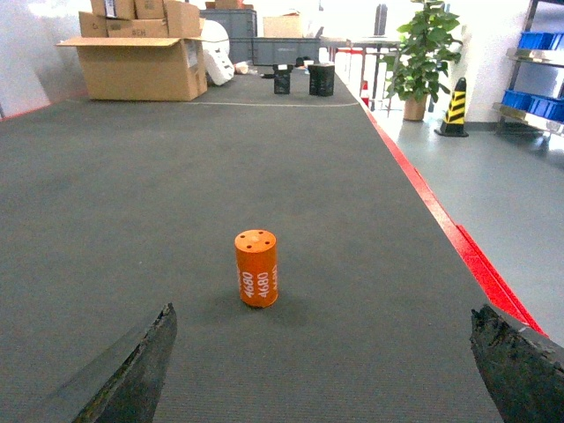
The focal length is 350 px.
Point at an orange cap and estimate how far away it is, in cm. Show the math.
Pixel: (256, 267)
Edges: (255, 229), (258, 307)
Apparent size = √((258 − 255)² + (307 − 229)²) = 78 px
Real size ≈ 8.8 cm
Distance from the camera = focal length × real size ÷ apparent size = 350 × 8.8 ÷ 78 = 39.5 cm
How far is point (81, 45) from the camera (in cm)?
134.9
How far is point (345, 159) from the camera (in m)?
0.851
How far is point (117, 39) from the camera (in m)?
1.384
